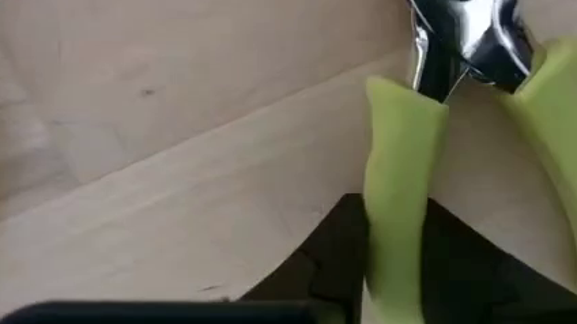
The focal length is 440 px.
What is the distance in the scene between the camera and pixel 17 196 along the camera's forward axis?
11.9 cm

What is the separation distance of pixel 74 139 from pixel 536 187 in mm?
111

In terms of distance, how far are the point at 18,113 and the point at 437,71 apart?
9.8cm

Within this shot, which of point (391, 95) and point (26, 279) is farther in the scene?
point (26, 279)

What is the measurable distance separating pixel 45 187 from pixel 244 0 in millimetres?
68

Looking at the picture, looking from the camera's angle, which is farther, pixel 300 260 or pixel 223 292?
pixel 223 292

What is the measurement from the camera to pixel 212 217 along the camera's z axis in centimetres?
11.2

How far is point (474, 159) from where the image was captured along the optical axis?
0.10 m

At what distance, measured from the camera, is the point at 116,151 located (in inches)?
4.38

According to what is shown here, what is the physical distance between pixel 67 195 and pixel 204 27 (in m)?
0.05

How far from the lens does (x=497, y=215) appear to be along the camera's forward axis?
0.10m

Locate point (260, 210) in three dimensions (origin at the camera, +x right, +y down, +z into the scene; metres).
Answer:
(-0.006, 0.012, 0.109)

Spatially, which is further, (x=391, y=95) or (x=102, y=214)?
(x=102, y=214)

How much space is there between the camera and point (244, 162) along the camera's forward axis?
4.21 inches

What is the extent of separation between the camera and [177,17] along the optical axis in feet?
0.33

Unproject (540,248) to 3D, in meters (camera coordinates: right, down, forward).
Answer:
(0.061, 0.021, 0.101)

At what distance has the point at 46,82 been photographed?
0.11m

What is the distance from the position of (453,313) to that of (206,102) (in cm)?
6.9

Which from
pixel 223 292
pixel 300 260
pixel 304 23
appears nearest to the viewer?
pixel 300 260

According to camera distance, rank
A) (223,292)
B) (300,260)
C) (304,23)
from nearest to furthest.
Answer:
(300,260), (304,23), (223,292)

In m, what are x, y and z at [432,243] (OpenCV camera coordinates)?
(0.027, 0.015, 0.080)

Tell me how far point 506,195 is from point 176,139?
0.08 m

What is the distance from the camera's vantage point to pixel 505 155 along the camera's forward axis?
0.10 meters
